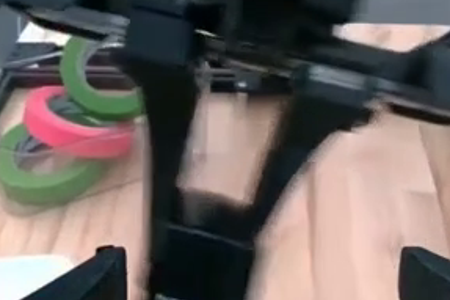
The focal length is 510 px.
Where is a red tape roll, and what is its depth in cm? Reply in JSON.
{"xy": [90, 142], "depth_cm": 52.7}
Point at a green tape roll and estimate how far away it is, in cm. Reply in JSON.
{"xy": [112, 107], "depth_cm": 55.3}
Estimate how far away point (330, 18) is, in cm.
15.8
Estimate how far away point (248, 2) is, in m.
0.161
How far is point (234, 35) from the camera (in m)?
0.164
